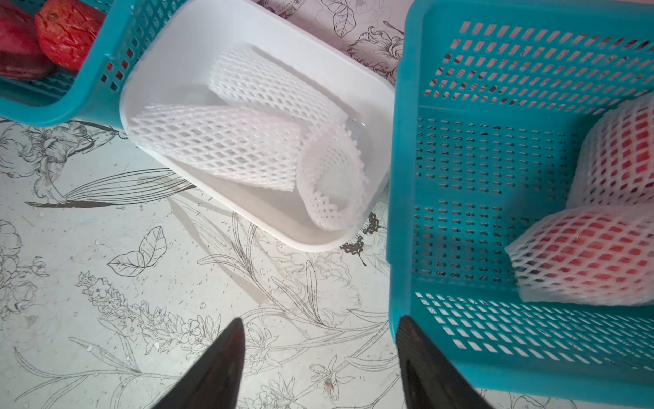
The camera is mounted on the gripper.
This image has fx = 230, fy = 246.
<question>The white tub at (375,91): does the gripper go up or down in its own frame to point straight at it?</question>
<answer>You'd move up.</answer>
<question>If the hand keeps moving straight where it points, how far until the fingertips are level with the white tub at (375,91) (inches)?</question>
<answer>7.0 in along the approach axis.</answer>
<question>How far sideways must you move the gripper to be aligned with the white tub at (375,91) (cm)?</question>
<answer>Best guess: 5.0 cm to the right.</answer>
